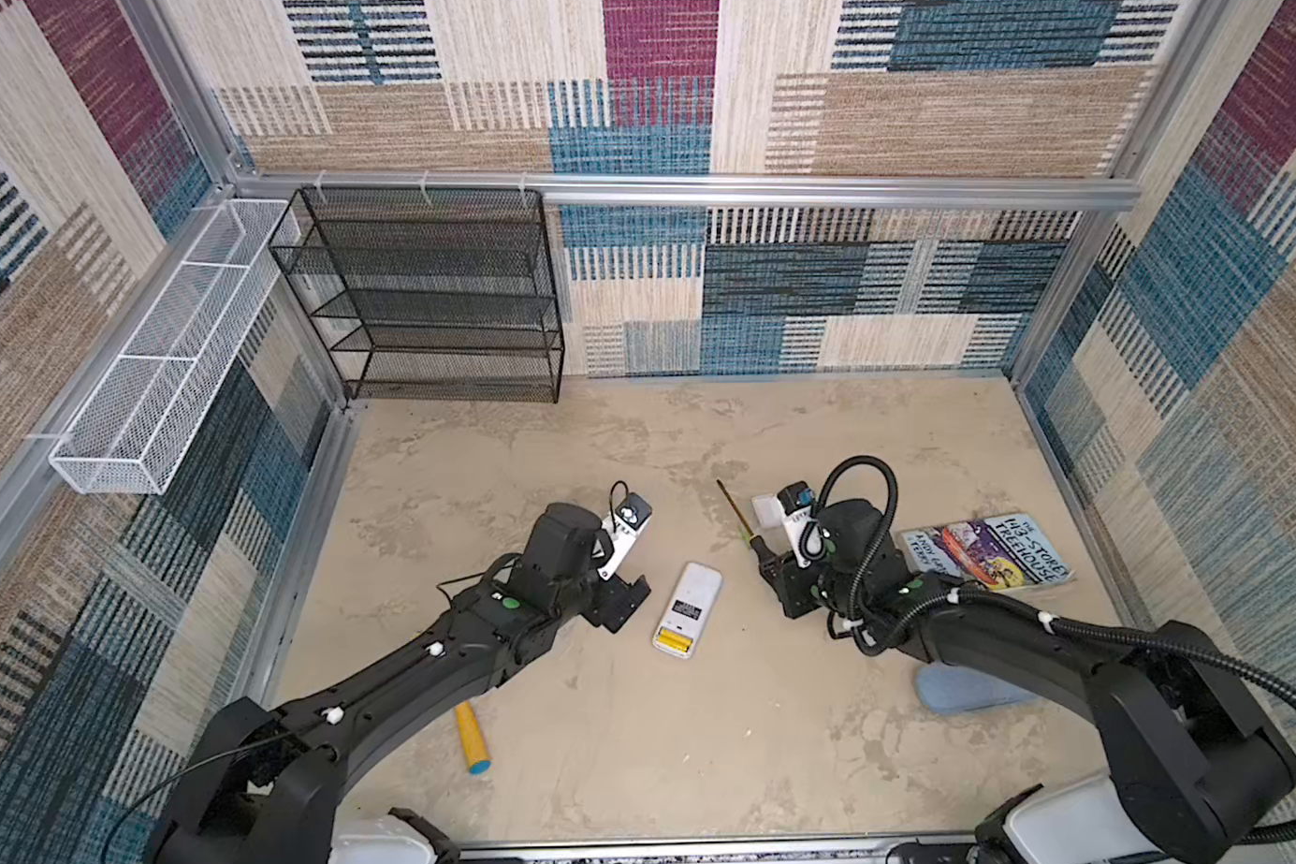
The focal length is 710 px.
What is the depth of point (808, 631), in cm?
94.3
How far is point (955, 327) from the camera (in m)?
1.21
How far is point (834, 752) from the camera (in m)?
0.85
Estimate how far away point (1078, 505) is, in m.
1.12
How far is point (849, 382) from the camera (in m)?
1.24
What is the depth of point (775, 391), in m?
1.24
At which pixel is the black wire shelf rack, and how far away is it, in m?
(412, 294), 1.130 m
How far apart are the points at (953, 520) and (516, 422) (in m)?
0.70
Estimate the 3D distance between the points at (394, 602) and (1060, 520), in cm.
97.1
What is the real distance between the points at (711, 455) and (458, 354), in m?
0.42
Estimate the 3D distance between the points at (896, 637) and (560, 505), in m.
0.34
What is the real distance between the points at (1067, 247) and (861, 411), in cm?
38.9
